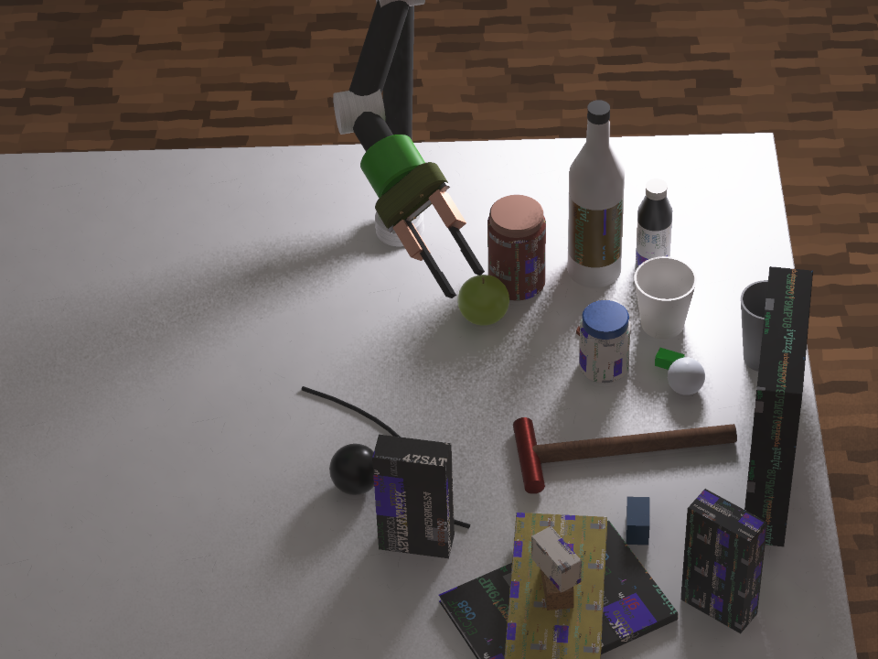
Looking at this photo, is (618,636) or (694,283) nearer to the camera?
(618,636)

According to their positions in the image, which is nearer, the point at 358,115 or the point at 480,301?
the point at 358,115

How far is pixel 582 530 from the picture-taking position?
3.047 metres

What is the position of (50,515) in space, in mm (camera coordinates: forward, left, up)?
(3145, 503, -241)

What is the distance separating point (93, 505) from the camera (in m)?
3.155

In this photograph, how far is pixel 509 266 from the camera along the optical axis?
3337 millimetres

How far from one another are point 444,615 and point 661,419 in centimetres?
43.0

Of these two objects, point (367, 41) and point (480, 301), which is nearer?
point (367, 41)

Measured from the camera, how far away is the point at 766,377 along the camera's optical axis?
2.889 metres

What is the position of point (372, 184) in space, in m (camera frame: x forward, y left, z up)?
(3.022, 0.083, 0.180)

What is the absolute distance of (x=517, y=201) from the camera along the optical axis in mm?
3330

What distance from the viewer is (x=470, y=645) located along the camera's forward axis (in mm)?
2982

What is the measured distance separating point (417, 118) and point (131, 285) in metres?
1.412

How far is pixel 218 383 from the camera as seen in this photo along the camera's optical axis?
10.819 feet

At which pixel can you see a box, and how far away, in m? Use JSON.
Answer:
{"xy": [722, 560], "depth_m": 2.914}

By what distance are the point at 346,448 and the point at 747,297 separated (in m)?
0.581

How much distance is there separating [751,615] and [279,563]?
0.597 meters

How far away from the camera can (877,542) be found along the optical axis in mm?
3987
